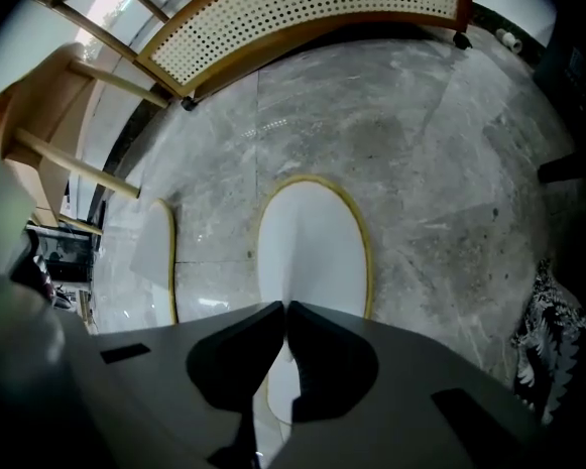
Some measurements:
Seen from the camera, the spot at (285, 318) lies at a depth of 10.4 centimetres.
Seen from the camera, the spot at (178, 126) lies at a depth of 29.7 centimetres.
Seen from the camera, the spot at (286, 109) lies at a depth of 17.8 centimetres.
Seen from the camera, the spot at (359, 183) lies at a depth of 13.8 centimetres.
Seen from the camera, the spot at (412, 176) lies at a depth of 12.1 centimetres.
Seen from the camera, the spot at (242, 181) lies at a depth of 18.5 centimetres.
